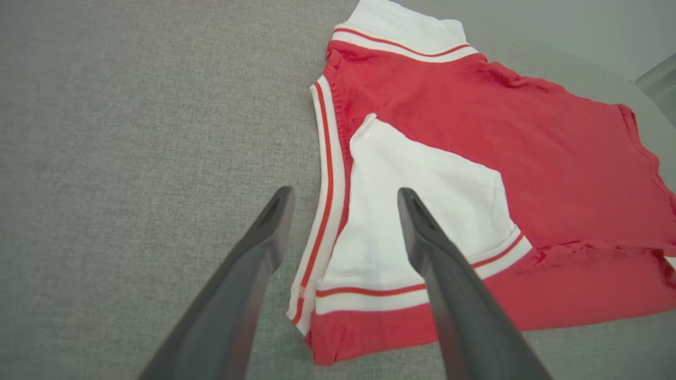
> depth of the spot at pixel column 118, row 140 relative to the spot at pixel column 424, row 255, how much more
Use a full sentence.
The depth of the spot at pixel column 118, row 140 minus the depth of the spot at pixel column 424, row 255 comes out to 75 mm.
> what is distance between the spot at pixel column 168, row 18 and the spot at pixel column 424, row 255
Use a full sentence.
Between the spot at pixel column 168, row 18 and the spot at pixel column 424, row 255, the distance is 261 mm.
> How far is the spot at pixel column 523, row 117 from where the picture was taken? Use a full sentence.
The depth of the spot at pixel column 523, row 117 is 260 mm.
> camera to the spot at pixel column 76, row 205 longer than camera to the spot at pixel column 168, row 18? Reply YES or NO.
NO
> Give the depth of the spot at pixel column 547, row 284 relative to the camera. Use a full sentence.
The distance between the lens and the spot at pixel column 547, row 284 is 189 mm.
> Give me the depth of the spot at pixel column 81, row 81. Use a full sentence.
Looking through the camera, the spot at pixel column 81, row 81 is about 164 mm away.
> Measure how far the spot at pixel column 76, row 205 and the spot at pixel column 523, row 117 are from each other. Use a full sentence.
The direct distance between the spot at pixel column 76, row 205 and the spot at pixel column 523, row 117 works out to 365 mm.
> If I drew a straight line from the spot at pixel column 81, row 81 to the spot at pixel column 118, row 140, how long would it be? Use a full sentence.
distance from the spot at pixel column 81, row 81 to the spot at pixel column 118, row 140 is roughly 57 mm
